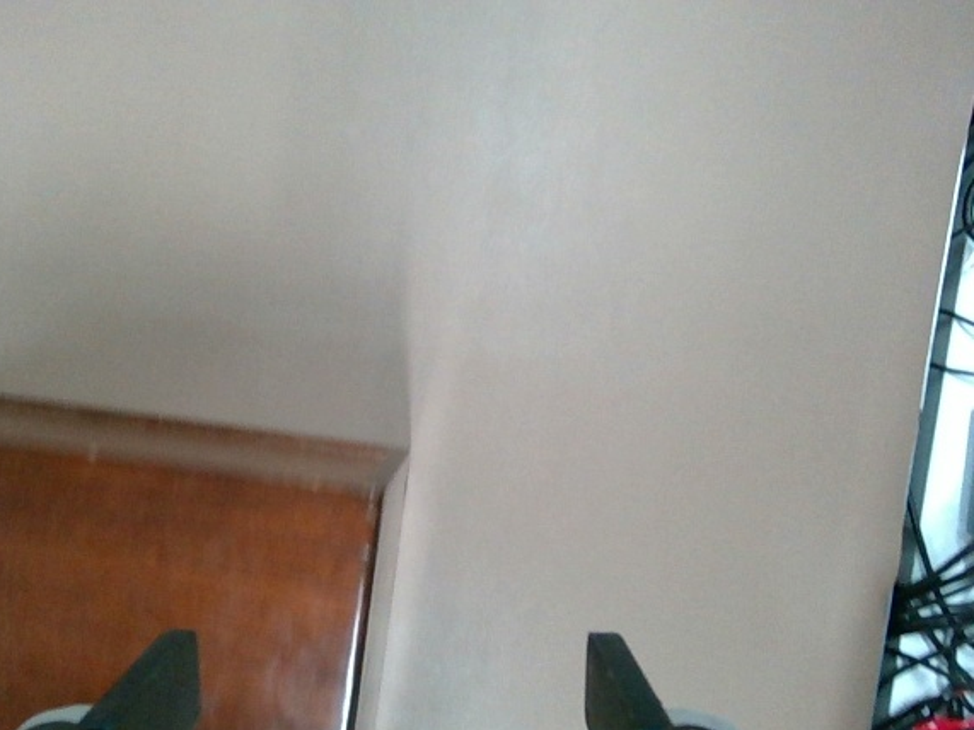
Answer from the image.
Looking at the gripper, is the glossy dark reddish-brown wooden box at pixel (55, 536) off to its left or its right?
Left.
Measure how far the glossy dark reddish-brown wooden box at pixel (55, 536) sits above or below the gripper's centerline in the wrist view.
0.7 centimeters up.
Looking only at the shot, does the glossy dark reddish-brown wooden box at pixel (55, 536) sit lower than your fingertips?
No.
